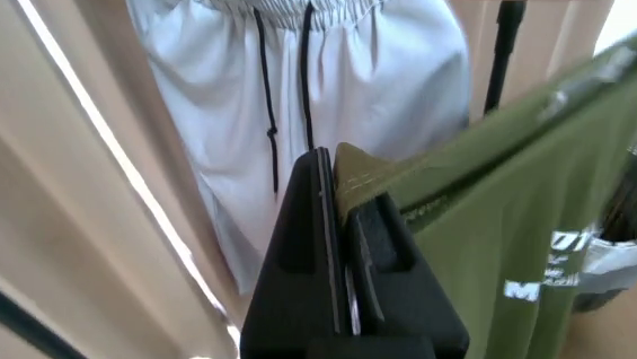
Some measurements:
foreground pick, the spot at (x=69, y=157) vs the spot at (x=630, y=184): spot at (x=69, y=157)
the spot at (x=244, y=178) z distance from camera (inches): 19.5
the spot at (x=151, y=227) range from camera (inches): 23.1
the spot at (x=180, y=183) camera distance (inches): 23.0
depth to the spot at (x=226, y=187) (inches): 20.2
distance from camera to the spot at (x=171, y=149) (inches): 21.4
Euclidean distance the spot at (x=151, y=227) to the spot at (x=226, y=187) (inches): 6.8
